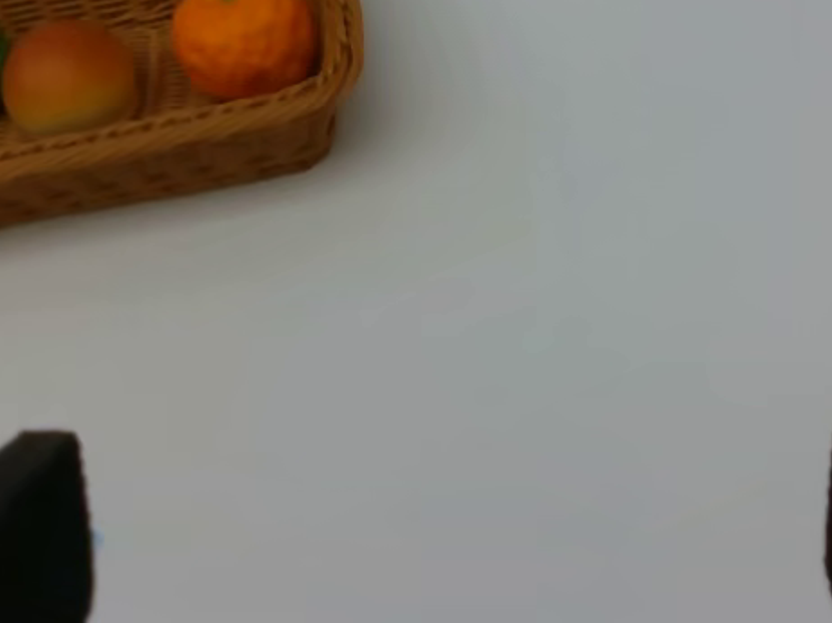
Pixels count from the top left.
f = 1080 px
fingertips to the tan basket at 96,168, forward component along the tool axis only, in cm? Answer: Around 36.9cm.
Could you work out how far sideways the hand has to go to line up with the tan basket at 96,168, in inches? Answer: 6.0in left.
